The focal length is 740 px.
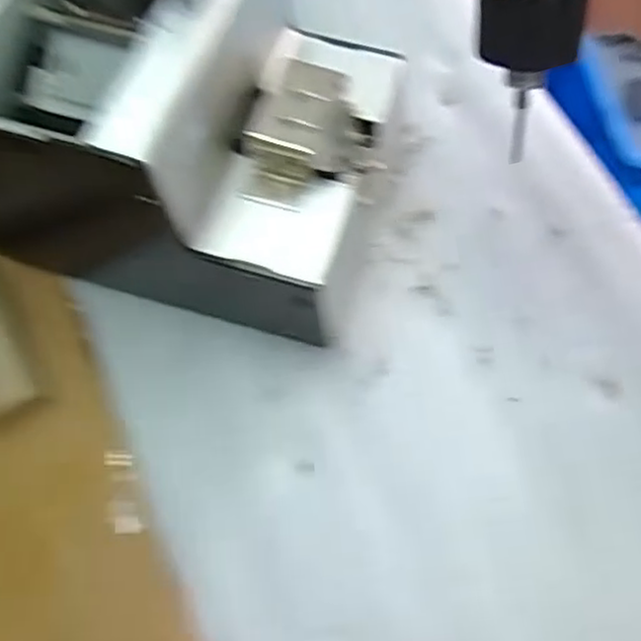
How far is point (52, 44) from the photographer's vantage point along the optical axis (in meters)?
0.301

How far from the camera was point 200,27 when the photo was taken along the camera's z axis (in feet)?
0.897

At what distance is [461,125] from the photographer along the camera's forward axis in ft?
1.352

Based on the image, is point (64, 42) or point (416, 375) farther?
point (416, 375)

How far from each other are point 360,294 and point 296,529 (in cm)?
11.6

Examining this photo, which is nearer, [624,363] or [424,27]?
[624,363]

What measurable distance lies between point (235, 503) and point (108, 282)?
0.134 m

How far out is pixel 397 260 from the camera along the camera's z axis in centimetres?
37.9

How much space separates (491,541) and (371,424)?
0.241 ft

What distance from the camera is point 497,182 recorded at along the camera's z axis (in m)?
0.395

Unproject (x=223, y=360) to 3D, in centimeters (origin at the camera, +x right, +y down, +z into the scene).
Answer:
(-4.6, 1.9, 36.6)

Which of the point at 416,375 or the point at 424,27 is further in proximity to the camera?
the point at 424,27

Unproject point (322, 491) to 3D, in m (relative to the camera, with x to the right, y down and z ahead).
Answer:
(0.002, 0.076, 0.340)

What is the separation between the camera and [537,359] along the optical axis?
355mm

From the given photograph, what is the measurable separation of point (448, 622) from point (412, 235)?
0.184 m

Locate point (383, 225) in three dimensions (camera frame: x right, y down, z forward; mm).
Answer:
(34, -50, 387)

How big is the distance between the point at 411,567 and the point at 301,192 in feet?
0.551

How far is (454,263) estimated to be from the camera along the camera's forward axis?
37.6cm

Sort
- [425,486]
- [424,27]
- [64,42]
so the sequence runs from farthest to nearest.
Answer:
[424,27], [425,486], [64,42]

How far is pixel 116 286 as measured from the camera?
0.390 meters

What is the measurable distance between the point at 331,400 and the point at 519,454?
0.295 feet

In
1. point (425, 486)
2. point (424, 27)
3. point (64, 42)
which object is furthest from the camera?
point (424, 27)

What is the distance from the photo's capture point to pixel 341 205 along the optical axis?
12.71 inches
